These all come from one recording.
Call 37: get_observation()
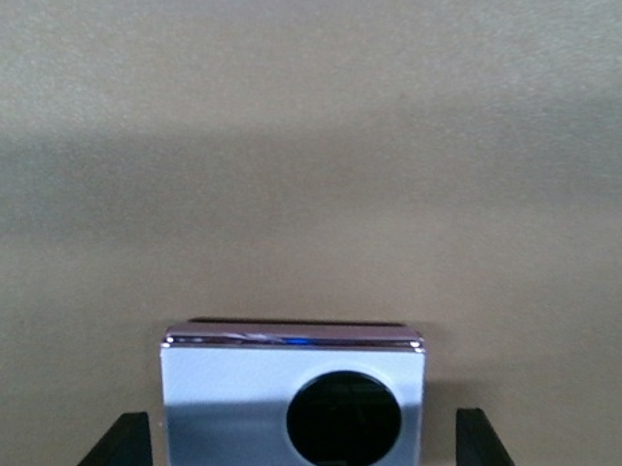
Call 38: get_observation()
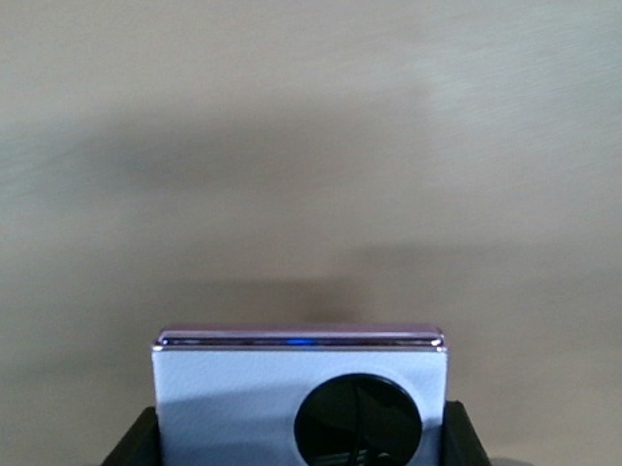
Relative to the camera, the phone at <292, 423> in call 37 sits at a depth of 14.2 cm.
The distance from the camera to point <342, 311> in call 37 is 15.3 cm.
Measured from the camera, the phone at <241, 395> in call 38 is 12.8 cm away.
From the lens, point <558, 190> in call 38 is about 19.3 cm away.
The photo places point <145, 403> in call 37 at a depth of 16.2 cm.
